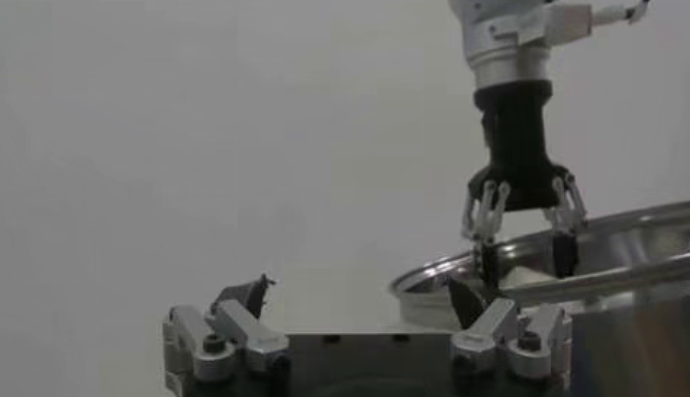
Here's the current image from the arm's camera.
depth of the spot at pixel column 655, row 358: 21.8 cm
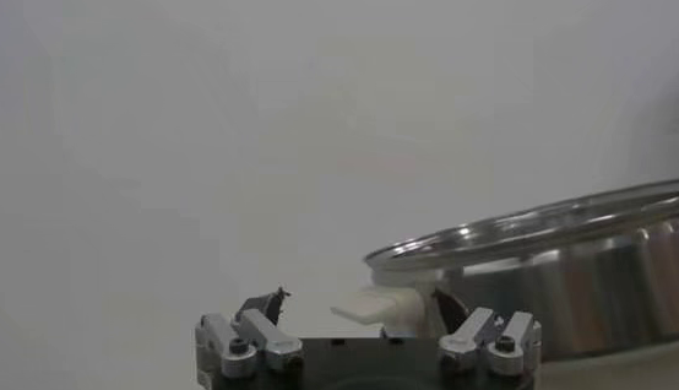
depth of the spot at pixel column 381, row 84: 73.6 cm
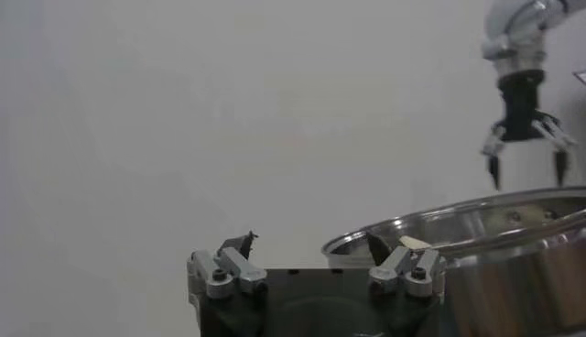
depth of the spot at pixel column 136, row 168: 63.7 cm
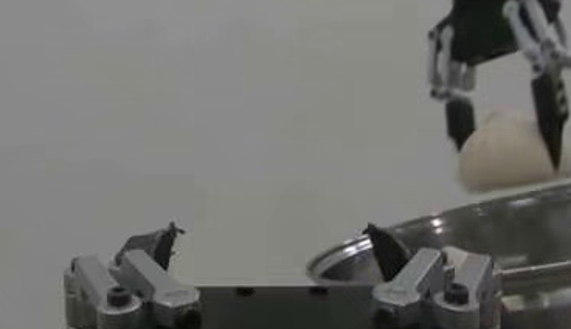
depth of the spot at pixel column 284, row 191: 70.3 cm
